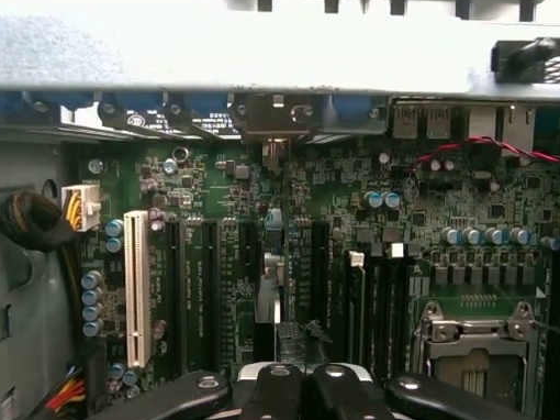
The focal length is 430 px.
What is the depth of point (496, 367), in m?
0.257
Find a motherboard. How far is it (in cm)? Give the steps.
Pixel: (393, 252)
Endpoints: (83, 248), (550, 263)
Span in pixels = sqrt((550 - 83)^2 + (263 - 248)^2) = 467 px
Real span: about 27.3 cm
Depth = focal length * real span / span in pixels = 430 * 27.3 / 467 = 25.1 cm
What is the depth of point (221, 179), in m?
0.244
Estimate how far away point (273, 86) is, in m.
0.092
